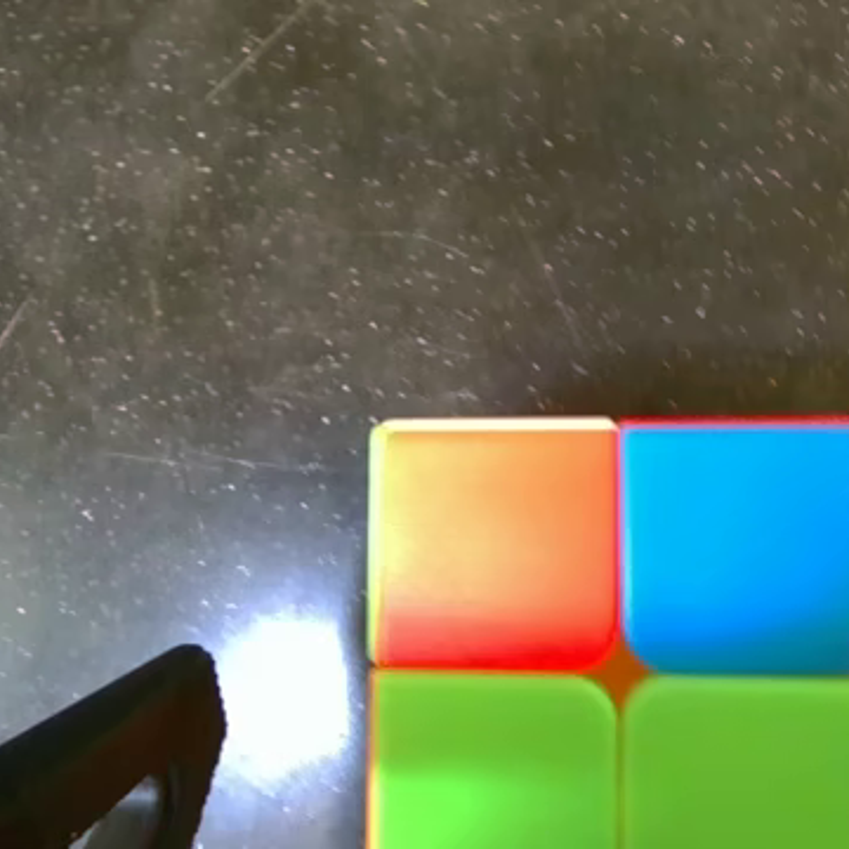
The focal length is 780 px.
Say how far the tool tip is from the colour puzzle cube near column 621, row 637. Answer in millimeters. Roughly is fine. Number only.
28

